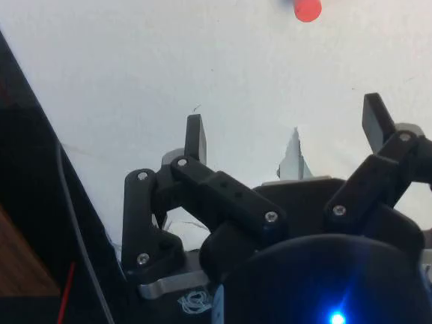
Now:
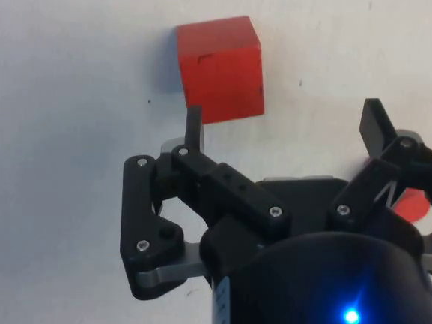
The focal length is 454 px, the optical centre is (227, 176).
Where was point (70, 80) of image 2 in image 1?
out of view
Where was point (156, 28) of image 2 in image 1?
out of view
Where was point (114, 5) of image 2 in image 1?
out of view
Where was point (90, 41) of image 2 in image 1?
out of view
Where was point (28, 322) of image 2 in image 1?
[99, 137]
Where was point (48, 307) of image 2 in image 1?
[107, 125]
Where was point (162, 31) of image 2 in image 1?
out of view
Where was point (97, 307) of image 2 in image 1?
[138, 123]
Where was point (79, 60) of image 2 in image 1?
out of view
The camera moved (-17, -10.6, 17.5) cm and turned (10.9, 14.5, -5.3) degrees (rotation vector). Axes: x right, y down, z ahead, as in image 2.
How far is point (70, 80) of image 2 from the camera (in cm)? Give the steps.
In image 1: out of view, so can't triangulate
Depth: about 32.3 cm
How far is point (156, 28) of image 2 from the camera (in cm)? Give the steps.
In image 1: out of view, so can't triangulate
Depth: about 30.8 cm
